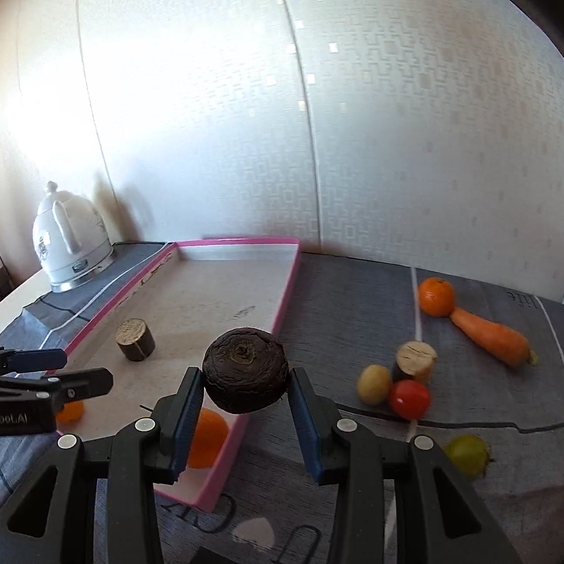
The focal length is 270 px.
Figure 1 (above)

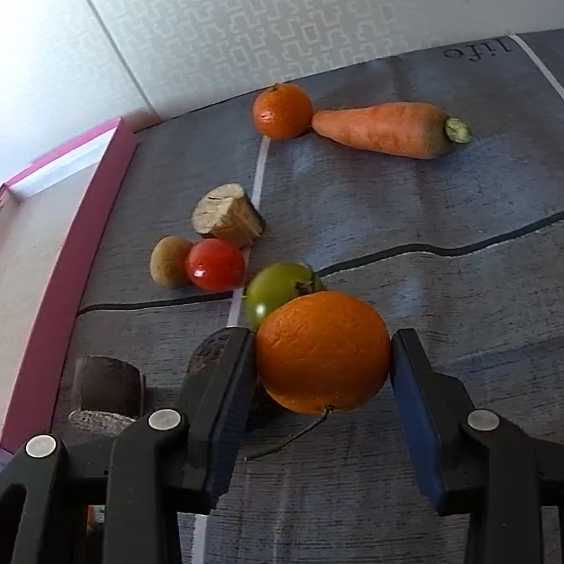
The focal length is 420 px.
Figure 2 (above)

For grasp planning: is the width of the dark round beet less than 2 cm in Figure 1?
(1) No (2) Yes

1

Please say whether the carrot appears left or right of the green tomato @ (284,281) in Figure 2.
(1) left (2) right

2

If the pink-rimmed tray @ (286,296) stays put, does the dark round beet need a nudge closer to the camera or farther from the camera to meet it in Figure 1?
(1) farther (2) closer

1

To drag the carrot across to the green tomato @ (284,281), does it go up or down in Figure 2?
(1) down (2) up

1

